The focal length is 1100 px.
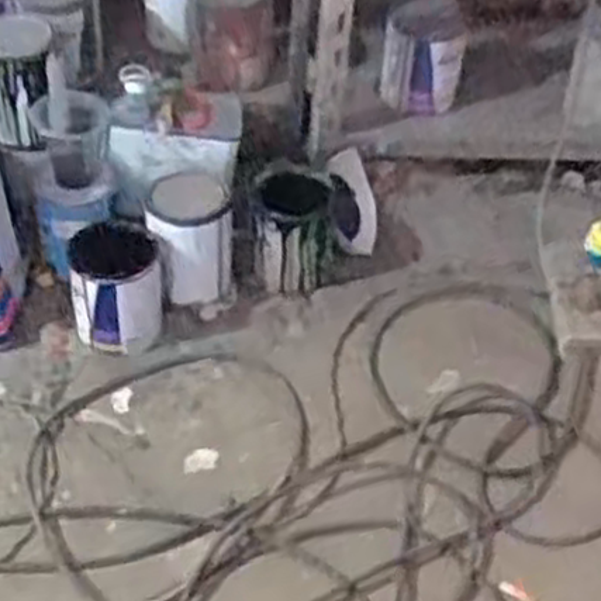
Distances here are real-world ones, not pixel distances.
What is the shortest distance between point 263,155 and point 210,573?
0.529m

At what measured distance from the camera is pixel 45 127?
4.278 ft

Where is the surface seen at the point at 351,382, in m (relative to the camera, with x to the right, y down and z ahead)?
(0.060, 0.098, 1.319)

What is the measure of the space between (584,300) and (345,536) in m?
0.467

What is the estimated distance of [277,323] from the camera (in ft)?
4.490

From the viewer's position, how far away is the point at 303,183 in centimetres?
139.3

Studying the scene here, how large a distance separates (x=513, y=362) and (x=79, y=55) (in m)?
0.644

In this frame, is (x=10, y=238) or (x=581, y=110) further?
(x=581, y=110)

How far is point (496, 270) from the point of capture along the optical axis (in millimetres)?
1452

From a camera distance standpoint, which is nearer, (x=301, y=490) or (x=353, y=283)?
(x=301, y=490)

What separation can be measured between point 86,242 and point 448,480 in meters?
0.511

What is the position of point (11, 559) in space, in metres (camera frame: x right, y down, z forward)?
(-0.299, 0.268, 1.114)

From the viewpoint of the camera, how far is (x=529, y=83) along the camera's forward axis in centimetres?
159.9

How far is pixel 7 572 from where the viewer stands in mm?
1104

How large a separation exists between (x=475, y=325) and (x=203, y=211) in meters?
0.367

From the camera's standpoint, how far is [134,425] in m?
1.241

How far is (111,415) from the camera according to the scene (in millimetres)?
1245

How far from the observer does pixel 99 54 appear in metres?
1.366

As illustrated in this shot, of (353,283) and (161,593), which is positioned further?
(353,283)

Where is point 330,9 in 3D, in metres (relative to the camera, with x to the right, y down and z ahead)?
(0.033, -0.338, 1.313)

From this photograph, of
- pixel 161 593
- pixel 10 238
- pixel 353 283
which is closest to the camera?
pixel 161 593

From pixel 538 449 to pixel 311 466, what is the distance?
25.4 cm

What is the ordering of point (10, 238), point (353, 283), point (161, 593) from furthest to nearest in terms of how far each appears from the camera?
point (353, 283), point (10, 238), point (161, 593)
